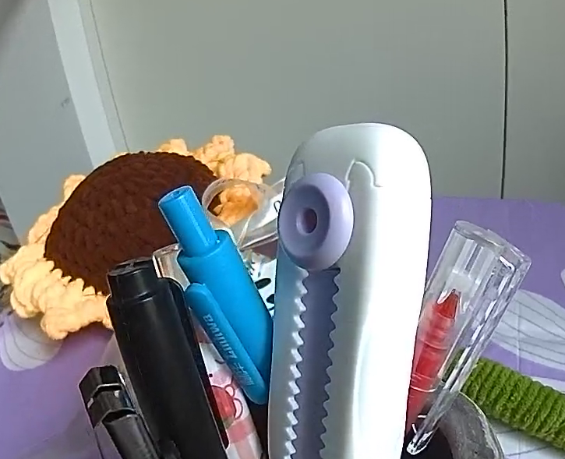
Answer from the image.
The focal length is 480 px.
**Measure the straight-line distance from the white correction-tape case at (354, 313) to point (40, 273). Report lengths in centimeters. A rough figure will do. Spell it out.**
twenty-eight centimetres

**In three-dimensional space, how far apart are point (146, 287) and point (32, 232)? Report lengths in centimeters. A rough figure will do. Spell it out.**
thirty-three centimetres

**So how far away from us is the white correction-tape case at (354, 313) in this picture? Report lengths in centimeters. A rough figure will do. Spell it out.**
seven centimetres

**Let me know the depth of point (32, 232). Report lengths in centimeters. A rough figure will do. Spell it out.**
thirty-five centimetres

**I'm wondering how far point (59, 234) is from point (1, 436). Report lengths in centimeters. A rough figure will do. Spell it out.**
thirteen centimetres

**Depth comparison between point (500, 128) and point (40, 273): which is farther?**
point (500, 128)

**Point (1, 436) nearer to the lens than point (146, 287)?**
nope

